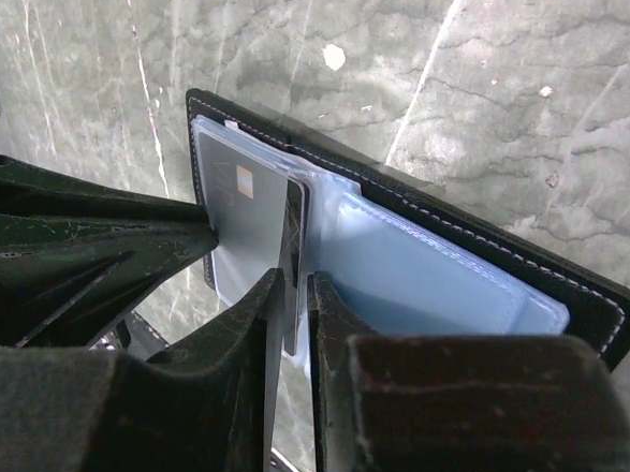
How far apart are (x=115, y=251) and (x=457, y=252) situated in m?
0.118

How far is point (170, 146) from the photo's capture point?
20.1 cm

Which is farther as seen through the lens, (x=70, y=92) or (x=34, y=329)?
(x=70, y=92)

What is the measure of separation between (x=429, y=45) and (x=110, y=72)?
186mm

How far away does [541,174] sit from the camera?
0.089 m

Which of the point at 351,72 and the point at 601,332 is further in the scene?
the point at 351,72

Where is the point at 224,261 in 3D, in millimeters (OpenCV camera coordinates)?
(-40, 11, 190)

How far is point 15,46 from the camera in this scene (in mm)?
316

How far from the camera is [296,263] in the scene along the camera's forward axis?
0.478 feet

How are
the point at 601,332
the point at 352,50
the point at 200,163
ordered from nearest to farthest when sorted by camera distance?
the point at 601,332, the point at 352,50, the point at 200,163

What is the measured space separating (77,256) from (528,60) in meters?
0.144

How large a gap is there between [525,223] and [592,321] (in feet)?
0.080

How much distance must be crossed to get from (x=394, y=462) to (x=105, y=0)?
229 millimetres

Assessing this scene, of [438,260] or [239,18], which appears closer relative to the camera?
[438,260]

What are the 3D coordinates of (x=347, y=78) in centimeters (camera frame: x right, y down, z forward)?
(0.9, -4.3, 11.4)

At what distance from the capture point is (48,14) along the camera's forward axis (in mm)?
245

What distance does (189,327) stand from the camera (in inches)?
11.08

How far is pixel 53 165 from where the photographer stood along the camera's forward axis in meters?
0.372

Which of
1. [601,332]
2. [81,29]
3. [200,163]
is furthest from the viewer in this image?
[81,29]

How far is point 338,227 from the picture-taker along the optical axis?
0.127 m

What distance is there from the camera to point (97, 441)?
29 millimetres

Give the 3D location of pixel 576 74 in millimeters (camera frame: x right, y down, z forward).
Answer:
(49, -30, 77)
